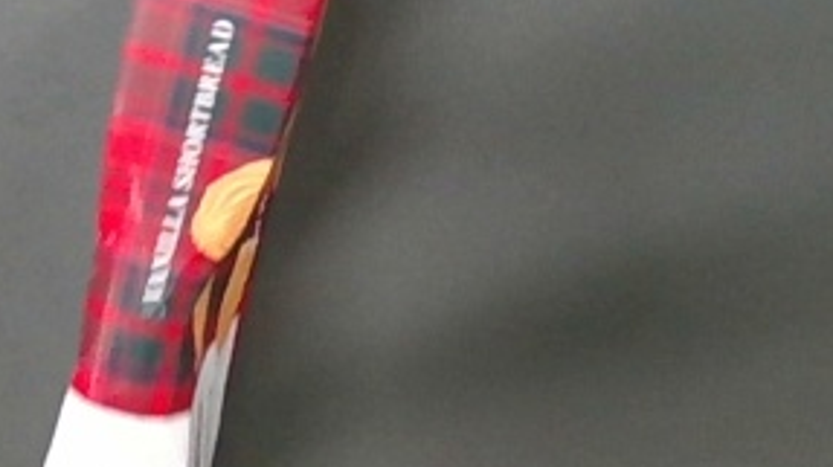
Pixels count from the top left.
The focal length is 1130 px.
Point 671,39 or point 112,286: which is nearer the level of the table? Point 671,39 is lower.
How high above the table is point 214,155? It's 4.1 in up.
